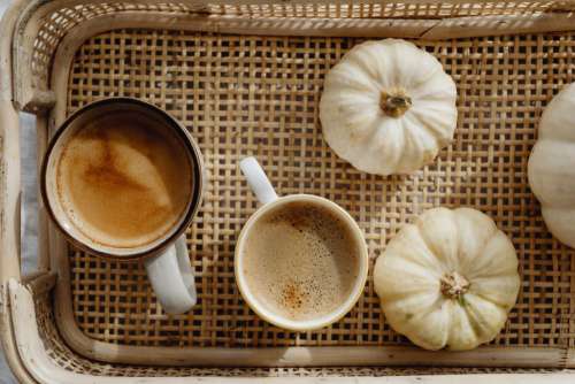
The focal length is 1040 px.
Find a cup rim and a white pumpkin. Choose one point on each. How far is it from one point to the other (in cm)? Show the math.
Cup rim: at (189, 207), depth ≈ 57.6 cm
White pumpkin: at (447, 279), depth ≈ 59.6 cm
Gap across the image ≈ 15.2 cm
Depth gap = 59.6 - 57.6 = 2.0 cm
Total distance = √(gap across the image² + depth gap²) = √(15.2² + 2.0²) = 15.3 cm
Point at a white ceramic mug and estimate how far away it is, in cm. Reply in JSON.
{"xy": [154, 252], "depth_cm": 57.0}
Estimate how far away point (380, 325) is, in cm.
63.4
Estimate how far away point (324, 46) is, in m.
0.64
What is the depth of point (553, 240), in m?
0.64
